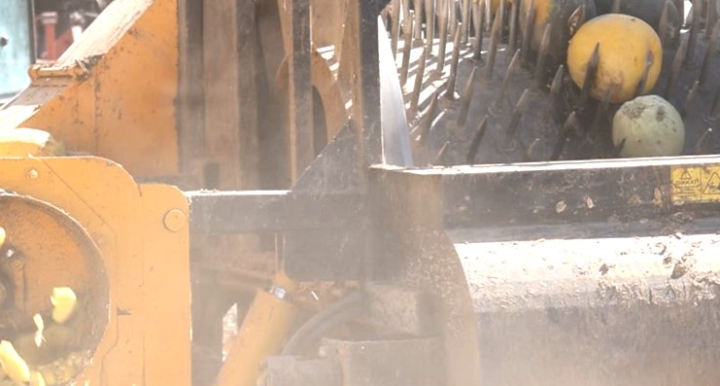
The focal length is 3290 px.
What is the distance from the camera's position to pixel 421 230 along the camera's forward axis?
21.6 feet

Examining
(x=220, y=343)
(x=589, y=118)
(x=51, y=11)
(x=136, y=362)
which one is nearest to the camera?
(x=136, y=362)

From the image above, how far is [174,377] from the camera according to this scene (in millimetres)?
6523

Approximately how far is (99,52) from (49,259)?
3330mm

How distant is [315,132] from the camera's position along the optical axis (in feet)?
27.2

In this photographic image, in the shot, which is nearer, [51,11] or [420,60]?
[420,60]

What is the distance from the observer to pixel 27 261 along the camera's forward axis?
631 cm

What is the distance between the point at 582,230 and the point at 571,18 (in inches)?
90.8

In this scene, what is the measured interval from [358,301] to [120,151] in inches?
106

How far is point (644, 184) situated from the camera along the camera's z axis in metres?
6.57

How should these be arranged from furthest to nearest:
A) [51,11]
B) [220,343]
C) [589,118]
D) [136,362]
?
[51,11], [220,343], [589,118], [136,362]

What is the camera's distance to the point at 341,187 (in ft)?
23.0

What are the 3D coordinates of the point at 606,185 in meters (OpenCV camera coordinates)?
(0.49, -0.02, 6.54)

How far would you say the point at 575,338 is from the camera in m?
6.08

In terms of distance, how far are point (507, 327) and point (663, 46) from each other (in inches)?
125

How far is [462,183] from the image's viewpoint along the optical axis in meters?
6.42

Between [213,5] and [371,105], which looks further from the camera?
[213,5]

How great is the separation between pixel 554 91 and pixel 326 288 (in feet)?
4.44

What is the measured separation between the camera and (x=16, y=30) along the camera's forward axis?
15956 mm

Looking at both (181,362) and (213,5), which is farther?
(213,5)

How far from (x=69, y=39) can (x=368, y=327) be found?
19327mm

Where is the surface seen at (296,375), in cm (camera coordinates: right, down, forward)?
(-12, 36, 640)

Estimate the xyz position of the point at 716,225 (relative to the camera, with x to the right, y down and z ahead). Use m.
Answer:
(0.71, 0.06, 6.60)
